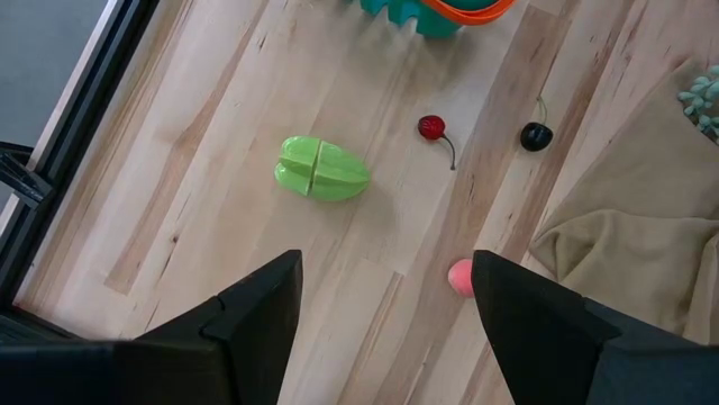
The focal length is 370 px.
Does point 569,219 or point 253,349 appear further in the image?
point 569,219

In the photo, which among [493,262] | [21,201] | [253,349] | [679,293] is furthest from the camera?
[21,201]

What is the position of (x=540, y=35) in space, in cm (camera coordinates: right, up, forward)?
(16.5, 15.7, 33.3)

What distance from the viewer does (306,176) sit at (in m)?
0.293

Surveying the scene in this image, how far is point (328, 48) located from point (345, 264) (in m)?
0.198

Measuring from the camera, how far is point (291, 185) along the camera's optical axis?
0.299 meters

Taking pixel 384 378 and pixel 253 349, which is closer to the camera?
pixel 253 349

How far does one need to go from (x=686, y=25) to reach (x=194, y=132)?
462 millimetres

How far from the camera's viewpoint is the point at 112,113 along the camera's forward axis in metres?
0.335

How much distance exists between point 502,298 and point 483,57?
0.301m

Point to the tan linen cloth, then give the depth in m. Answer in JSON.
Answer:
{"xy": [629, 235], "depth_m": 0.308}

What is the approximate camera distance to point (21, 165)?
1.040 feet

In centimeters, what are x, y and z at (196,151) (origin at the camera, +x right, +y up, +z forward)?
(-15.2, 5.0, 33.2)

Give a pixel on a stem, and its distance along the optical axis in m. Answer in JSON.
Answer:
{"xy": [543, 108], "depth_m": 0.330}

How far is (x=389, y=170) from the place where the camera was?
12.95 inches

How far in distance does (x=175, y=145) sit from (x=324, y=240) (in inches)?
6.38

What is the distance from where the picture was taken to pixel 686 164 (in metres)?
0.323

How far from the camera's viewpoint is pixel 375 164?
0.329 metres

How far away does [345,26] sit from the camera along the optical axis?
1.100 feet
